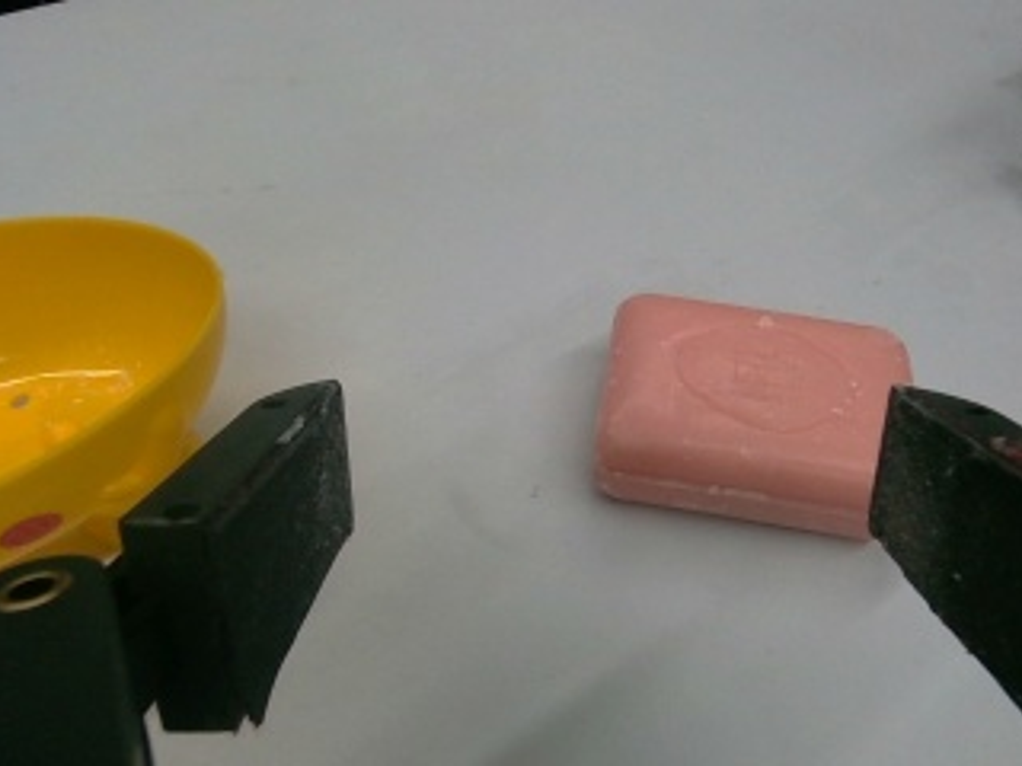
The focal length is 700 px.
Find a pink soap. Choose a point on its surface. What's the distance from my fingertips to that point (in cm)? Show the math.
Where the fingertips would meet: pixel (602, 429), depth ≈ 11.4 cm
Pink soap: pixel (752, 406), depth ≈ 16.2 cm
Ahead = object depth - fingertip depth = 16.2 - 11.4 = 4.8 cm
Right of the fingertips ≈ 3.9 cm
Down from the fingertips ≈ -0.2 cm
Distance = √(ahead² + right² + down²) = √(4.8² + 3.9² + (-0.2)²) = 6.2 cm
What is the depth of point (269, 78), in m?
0.29
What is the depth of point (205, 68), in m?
0.29
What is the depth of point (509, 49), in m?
0.31
